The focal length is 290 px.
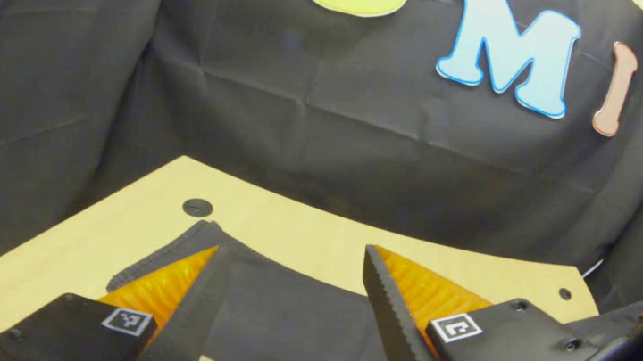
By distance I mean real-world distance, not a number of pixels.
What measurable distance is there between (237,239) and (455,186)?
0.507 m

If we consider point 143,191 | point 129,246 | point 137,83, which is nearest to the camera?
point 129,246

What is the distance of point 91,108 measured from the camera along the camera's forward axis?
2.370 feet

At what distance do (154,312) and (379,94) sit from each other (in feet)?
2.062

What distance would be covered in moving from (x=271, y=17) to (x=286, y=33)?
77 millimetres

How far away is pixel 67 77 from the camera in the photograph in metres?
0.563

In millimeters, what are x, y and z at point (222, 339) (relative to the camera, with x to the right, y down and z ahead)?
(-106, 220, 271)

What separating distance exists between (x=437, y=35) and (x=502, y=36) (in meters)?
0.164

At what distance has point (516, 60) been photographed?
477 mm

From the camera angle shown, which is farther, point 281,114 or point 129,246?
point 281,114

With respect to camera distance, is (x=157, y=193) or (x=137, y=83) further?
(x=137, y=83)

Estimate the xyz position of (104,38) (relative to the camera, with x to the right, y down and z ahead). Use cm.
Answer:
(-73.0, -50.4, 62.3)

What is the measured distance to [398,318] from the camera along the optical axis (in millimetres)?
87

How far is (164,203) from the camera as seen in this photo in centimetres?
46.0

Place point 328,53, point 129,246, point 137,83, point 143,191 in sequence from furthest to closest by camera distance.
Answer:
point 137,83 → point 328,53 → point 143,191 → point 129,246

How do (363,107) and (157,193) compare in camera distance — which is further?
(363,107)

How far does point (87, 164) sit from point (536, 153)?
1425 millimetres

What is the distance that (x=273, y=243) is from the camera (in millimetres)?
461

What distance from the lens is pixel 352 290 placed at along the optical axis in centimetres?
40.8

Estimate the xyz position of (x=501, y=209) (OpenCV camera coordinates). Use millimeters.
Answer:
(470, 110, 637)

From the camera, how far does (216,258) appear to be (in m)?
0.135

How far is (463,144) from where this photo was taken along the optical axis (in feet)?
1.946

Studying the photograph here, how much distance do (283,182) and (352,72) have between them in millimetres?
378
